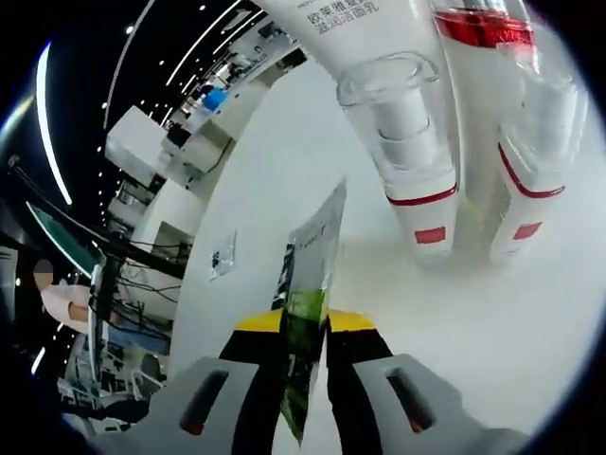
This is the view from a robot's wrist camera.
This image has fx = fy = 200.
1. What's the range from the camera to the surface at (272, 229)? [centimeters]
Looks like 23.7cm.
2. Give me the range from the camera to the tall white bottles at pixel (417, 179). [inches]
I'd say 2.3in.
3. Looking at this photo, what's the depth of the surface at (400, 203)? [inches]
I'd estimate 2.7in.
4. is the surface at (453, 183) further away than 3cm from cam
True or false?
true
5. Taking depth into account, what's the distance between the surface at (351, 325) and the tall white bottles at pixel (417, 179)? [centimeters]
About 6.8cm apart.
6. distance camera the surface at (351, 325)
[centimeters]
Looks like 8.2cm.
